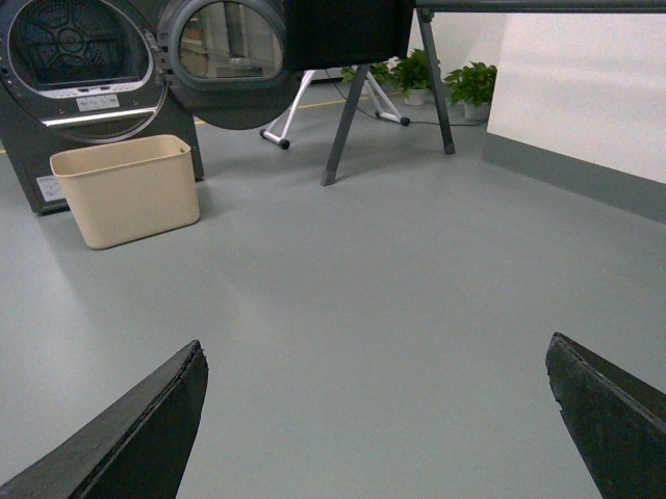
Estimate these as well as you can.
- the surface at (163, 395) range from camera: 79 millimetres
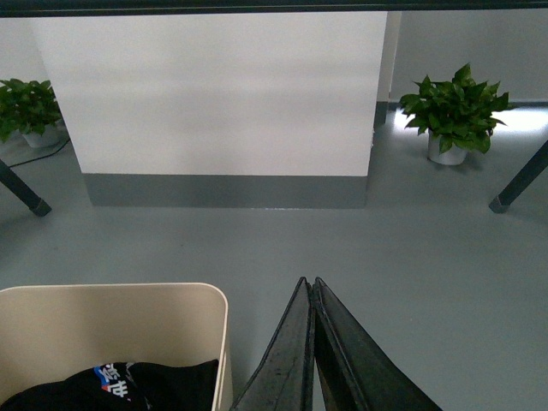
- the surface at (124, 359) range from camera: 588 millimetres
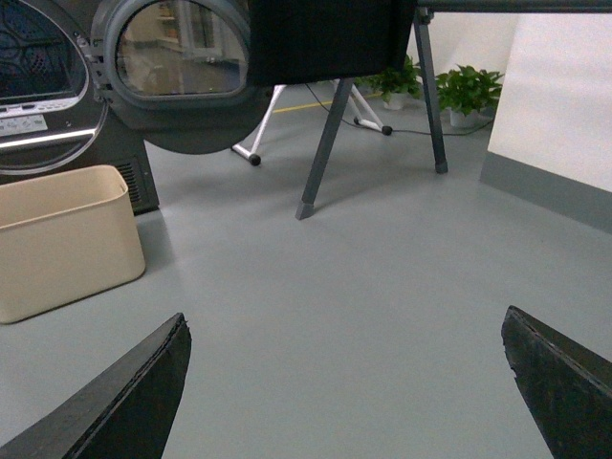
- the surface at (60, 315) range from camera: 876 millimetres
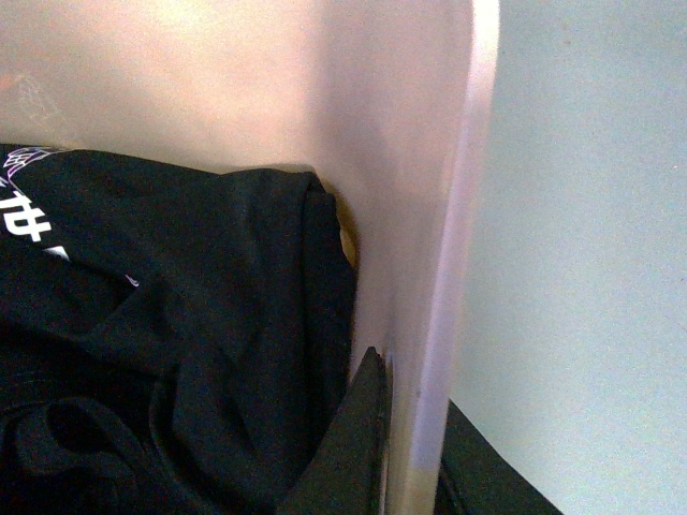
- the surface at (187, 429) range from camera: 190 millimetres
